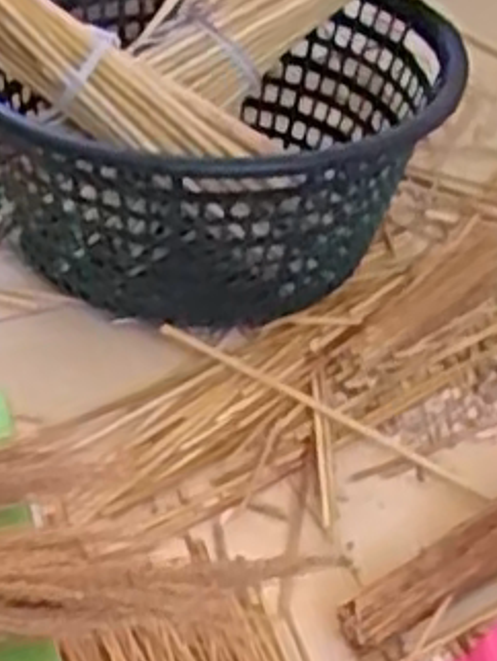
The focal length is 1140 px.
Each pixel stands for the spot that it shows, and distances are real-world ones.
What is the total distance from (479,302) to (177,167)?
402 mm

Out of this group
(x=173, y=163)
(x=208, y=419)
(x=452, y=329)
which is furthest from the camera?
(x=452, y=329)

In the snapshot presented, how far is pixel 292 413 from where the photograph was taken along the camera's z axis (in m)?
1.08

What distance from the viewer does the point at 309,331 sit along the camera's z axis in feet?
3.78

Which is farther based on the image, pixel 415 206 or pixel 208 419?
pixel 415 206

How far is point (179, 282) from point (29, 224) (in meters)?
0.19

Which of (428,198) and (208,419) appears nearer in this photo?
(208,419)

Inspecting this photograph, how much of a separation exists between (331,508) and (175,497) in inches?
5.39

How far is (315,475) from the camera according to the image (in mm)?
1025

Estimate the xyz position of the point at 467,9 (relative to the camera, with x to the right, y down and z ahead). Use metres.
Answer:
(0.298, -0.440, 1.684)

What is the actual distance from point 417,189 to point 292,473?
48.3 cm

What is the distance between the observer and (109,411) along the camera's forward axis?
1.05 metres

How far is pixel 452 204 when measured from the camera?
1376 millimetres

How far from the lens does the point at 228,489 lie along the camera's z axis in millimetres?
1002

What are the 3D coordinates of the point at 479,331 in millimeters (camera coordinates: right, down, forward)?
(231, 3, 1187)

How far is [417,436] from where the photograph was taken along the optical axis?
42.73 inches

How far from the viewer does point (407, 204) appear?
4.467 ft

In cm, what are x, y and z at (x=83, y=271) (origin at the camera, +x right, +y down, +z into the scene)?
(-16.7, -5.9, 115.3)

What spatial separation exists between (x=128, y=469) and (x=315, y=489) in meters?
0.17

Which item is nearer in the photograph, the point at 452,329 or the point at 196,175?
the point at 196,175

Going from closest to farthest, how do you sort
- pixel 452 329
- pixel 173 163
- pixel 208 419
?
pixel 173 163, pixel 208 419, pixel 452 329

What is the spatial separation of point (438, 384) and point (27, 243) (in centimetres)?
45.0

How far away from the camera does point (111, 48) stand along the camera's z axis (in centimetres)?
112.7
